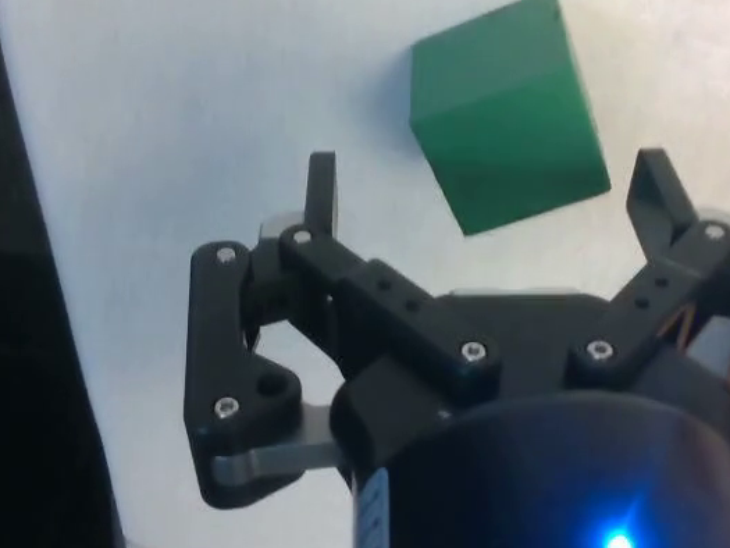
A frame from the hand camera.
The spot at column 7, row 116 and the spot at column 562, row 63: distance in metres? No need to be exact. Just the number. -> 1.12
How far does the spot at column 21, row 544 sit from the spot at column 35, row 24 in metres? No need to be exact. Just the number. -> 1.06
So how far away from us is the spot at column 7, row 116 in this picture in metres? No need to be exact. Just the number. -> 1.20
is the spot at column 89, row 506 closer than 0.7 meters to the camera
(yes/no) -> no
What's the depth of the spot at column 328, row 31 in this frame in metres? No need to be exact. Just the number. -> 0.29
